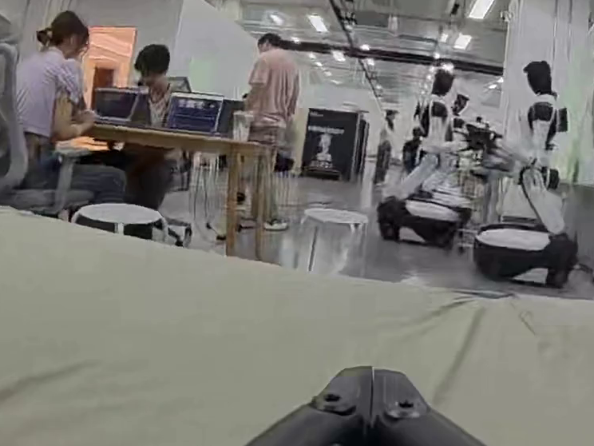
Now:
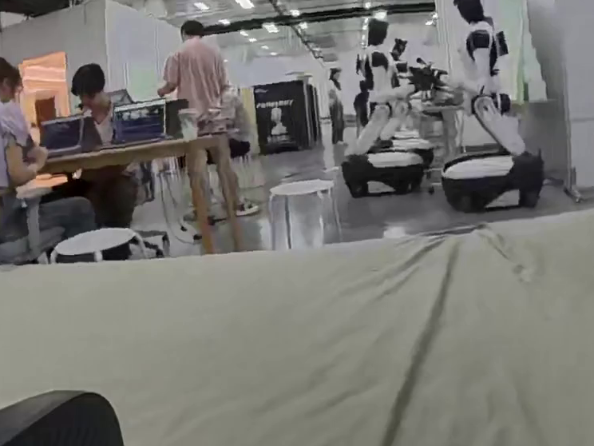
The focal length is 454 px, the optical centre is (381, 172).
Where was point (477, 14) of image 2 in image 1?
[544, 86]
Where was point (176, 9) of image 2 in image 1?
[251, 16]
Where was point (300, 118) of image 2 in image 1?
[347, 150]
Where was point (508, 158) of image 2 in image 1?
[545, 235]
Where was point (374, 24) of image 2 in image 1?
[441, 75]
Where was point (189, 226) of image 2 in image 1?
[215, 225]
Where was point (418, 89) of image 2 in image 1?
[470, 148]
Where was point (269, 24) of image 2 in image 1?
[338, 52]
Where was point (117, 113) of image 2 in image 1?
[174, 99]
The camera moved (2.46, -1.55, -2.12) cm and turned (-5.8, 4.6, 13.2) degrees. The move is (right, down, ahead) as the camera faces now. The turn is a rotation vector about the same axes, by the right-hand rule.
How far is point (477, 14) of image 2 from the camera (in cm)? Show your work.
Same point in image 1: (544, 86)
Lens distortion: too large to triangulate
Depth ~ 303.5 cm
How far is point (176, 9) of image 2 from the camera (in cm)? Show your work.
Same point in image 1: (251, 16)
Lens distortion: too large to triangulate
Depth ~ 745.0 cm
